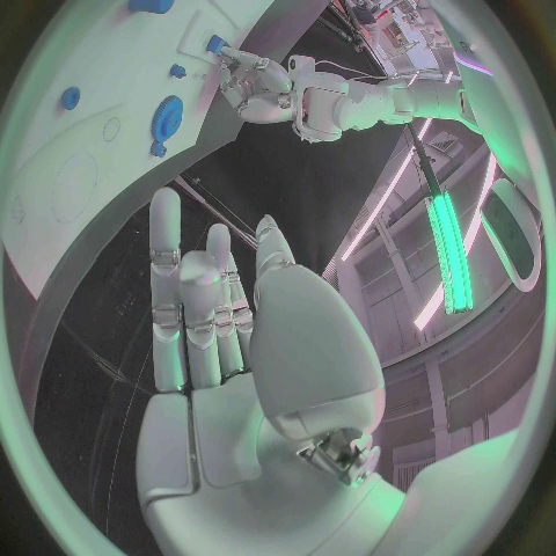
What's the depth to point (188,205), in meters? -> 0.764 meters
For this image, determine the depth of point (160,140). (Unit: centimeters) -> 16.1 centimeters
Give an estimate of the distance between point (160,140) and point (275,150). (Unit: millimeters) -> 965 millimeters
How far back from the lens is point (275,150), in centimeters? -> 94.0 centimeters
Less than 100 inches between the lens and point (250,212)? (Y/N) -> Y
